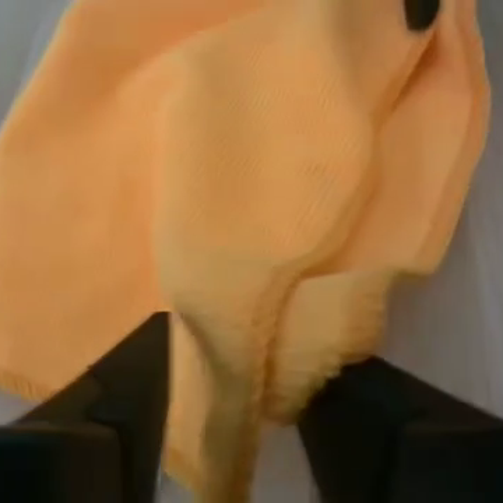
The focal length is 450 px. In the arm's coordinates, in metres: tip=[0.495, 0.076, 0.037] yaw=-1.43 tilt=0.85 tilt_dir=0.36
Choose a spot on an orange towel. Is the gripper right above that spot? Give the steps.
Orange towel: at (234, 355)
Spot straight below the gripper: (228, 333)
Offset right in the image ≈ 0.003 m
Offset up in the image ≈ -0.008 m
Image right, in the arm's axes = (cos(yaw), sin(yaw)) = (cos(-1.43), sin(-1.43)) = (0.140, -0.990)
Image up, in the arm's axes = (-sin(yaw), cos(yaw)) = (0.990, 0.140)
Move = offset right * image right + offset up * image up = 0.003 * (0.140, -0.990) + (-0.008) * (0.990, 0.140) = (-0.007, -0.004) m
New position = tip + move = (0.495, 0.076) + (-0.007, -0.004) = (0.488, 0.072) m
Length of the move = sqrt((-0.007)^2 + (-0.004)^2) = 0.008 m
Lined up (within 0.02 m)? 0.008 < 0.02, so yes
